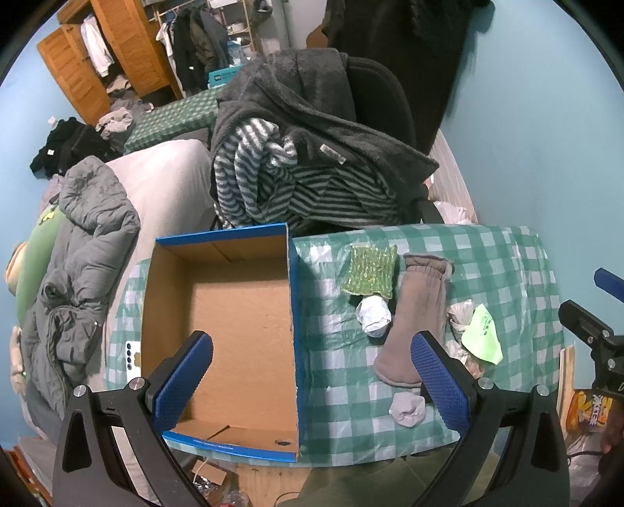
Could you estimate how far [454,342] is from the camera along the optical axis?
0.328 m

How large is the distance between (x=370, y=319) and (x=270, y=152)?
0.353m

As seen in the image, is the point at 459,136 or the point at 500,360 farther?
the point at 459,136

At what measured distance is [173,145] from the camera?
0.969m

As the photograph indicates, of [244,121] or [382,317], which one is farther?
[244,121]

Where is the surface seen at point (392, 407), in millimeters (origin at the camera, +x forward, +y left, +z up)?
(284, -118, -209)

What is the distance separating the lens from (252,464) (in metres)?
0.286

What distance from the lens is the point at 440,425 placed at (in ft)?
0.939

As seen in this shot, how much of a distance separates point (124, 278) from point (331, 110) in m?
0.888

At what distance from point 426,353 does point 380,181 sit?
20.23 inches

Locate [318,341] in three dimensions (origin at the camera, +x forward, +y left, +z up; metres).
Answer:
(0.362, -0.013, -0.124)

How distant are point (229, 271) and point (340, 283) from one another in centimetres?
19.7

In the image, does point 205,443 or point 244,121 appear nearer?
point 205,443

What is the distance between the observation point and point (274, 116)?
412mm

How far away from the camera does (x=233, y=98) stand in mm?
387

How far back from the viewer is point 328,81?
382 mm

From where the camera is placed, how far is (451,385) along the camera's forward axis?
0.069 m
